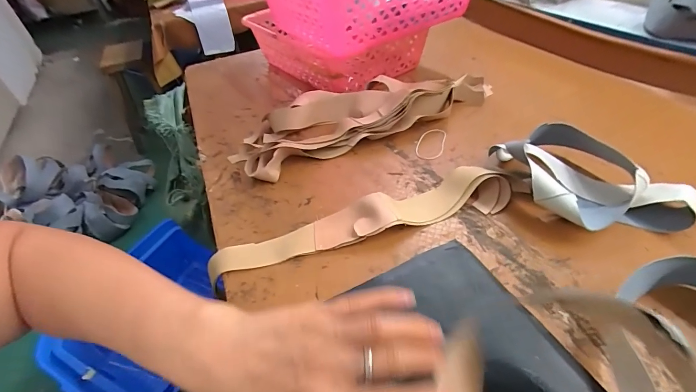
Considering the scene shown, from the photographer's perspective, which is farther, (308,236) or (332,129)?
(332,129)

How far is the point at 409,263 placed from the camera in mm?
406

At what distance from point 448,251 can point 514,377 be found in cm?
14.8

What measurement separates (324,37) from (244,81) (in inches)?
12.00

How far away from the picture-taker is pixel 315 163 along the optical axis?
1.958ft

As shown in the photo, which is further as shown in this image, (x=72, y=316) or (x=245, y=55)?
(x=245, y=55)

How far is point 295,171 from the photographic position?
1.909ft

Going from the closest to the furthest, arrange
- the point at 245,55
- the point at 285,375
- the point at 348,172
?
1. the point at 285,375
2. the point at 348,172
3. the point at 245,55

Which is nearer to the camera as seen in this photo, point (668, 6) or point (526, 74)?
point (668, 6)

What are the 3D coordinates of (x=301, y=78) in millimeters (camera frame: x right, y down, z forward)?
(-112, -287, 820)

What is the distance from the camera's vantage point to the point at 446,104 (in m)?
0.634

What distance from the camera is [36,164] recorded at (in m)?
1.384

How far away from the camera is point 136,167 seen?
1504mm

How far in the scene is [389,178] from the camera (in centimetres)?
54.8

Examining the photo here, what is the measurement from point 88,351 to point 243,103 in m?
0.897

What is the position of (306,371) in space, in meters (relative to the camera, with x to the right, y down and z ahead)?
(-0.027, 0.114, 0.219)

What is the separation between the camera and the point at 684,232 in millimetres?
413

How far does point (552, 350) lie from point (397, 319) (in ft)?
0.646

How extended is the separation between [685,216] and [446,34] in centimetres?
55.9

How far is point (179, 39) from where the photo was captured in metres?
1.384

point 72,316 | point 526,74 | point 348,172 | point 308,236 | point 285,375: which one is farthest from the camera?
point 526,74

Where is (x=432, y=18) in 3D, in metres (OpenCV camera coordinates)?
(0.172, -0.359, 0.682)

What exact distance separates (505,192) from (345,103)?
0.340 metres
